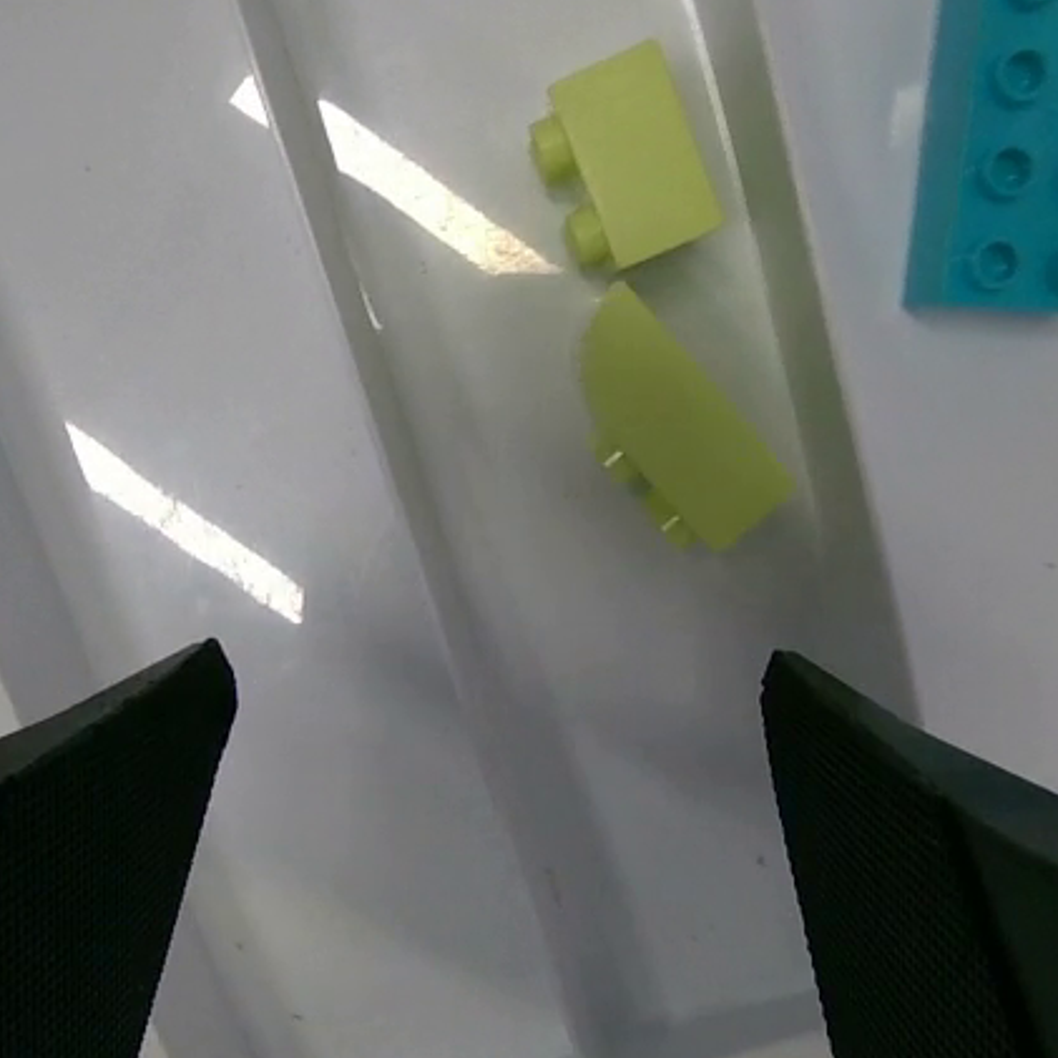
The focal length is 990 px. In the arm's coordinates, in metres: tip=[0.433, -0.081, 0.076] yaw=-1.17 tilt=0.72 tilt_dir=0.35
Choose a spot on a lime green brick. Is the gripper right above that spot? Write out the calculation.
Lime green brick: at (616, 134)
Where the gripper would land: (494, 589)
Offset right in the picture ≈ 0.020 m
Offset up in the picture ≈ 0.083 m
Picture right, in the arm's axes = (cos(yaw), sin(yaw)) = (cos(-1.17), sin(-1.17)) = (0.390, -0.921)
Picture up, in the arm's axes = (-sin(yaw), cos(yaw)) = (0.921, 0.390)
Move = offset right × picture right + offset up × picture up = 0.020 × (0.390, -0.921) + 0.083 × (0.921, 0.390) = (0.084, 0.014) m
New position = tip + move = (0.433, -0.081) + (0.084, 0.014) = (0.517, -0.067) m
Distance to move = √(0.084² + 0.014²) = 0.085 m
Lined up (within 0.02 m)? 0.085 ≥ 0.02, so no
